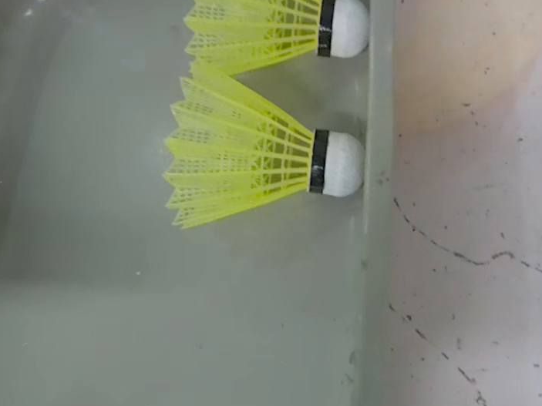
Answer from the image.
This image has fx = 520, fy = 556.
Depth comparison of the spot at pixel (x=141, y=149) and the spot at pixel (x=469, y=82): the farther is the spot at pixel (x=141, y=149).
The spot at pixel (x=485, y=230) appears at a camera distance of 20.6 centimetres.
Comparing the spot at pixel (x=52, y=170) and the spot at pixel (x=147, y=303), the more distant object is the spot at pixel (x=52, y=170).
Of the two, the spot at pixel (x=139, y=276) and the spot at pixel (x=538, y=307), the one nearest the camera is the spot at pixel (x=538, y=307).
